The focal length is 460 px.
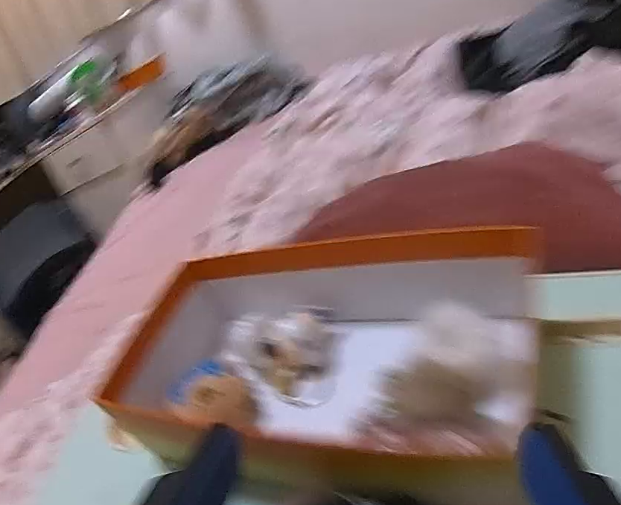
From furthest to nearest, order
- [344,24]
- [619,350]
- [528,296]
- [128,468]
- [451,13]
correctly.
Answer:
[344,24], [451,13], [128,468], [528,296], [619,350]

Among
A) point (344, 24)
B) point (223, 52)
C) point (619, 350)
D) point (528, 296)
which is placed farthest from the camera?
point (223, 52)

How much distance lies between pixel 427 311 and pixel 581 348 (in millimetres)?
93

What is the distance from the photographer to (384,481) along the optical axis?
16.8 cm

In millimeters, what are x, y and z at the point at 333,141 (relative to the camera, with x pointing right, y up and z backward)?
(36, 195, -789)

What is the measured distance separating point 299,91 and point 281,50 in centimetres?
16.4

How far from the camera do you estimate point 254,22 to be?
1398 mm

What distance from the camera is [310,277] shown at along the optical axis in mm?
282

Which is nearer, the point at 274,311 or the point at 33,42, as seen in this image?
the point at 274,311

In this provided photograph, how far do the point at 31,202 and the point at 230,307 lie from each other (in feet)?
6.255

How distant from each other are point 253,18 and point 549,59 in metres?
0.965

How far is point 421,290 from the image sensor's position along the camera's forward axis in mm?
256

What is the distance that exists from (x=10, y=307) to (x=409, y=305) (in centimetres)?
178.8

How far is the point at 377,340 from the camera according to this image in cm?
28.2

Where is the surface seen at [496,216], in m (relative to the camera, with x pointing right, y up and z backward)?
(0.130, 0.028, -0.307)

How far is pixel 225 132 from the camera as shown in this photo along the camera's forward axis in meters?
1.480

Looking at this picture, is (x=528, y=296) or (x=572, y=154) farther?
(x=572, y=154)

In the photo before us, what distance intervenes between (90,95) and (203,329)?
4.399 feet

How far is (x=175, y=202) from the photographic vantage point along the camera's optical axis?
1183mm

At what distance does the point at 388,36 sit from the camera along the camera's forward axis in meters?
1.306

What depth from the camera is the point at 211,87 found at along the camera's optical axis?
1409 millimetres

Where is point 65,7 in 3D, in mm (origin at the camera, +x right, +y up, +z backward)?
(-950, 939, -1374)

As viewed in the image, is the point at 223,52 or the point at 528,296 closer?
the point at 528,296
